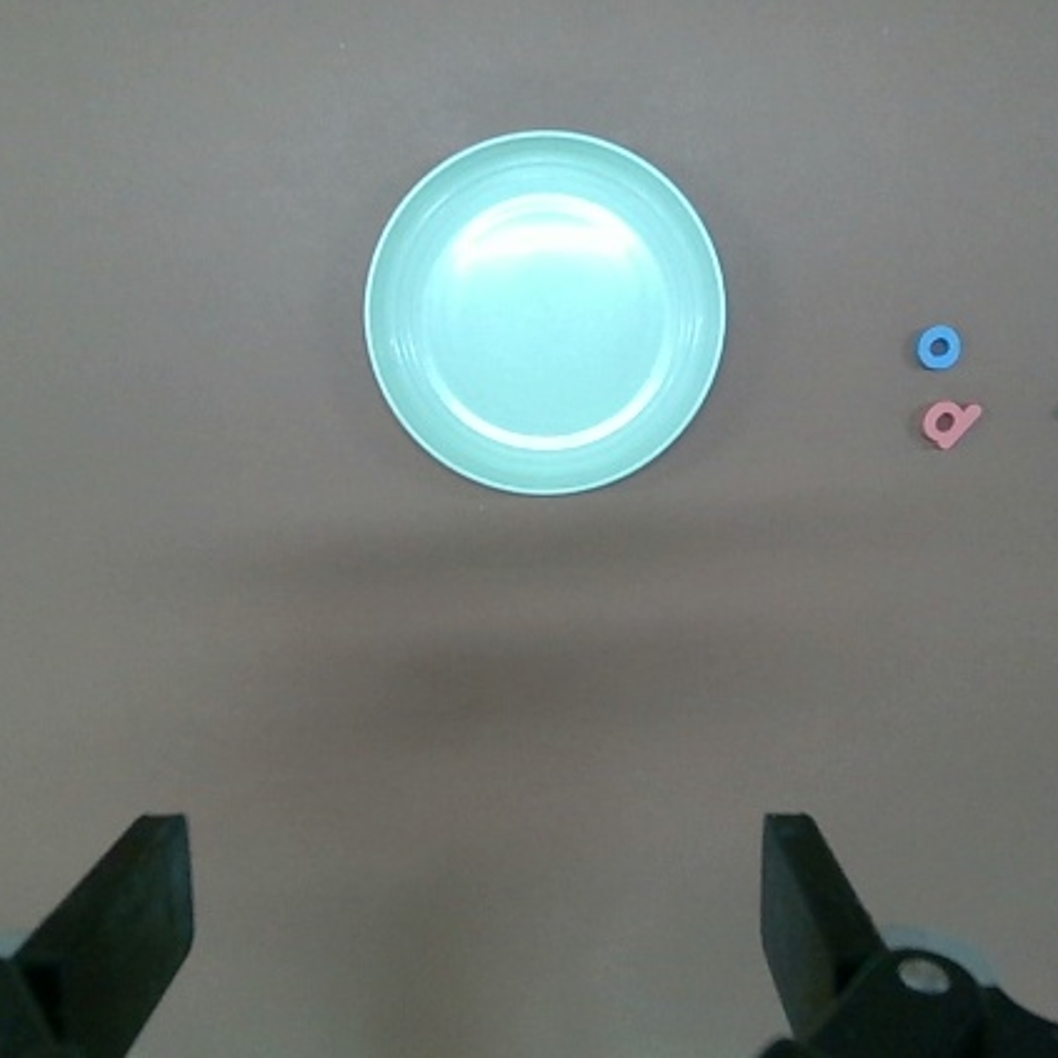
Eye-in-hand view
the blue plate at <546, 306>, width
19.7 centimetres.
